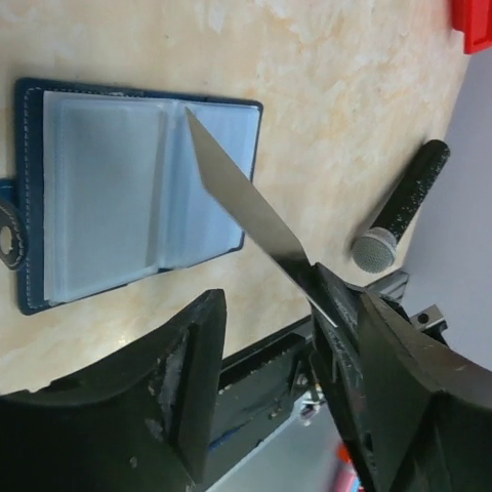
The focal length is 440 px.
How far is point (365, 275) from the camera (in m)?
0.62
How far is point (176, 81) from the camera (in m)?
0.23
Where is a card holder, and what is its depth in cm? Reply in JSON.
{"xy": [104, 217], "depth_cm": 21.3}
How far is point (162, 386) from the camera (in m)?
0.08
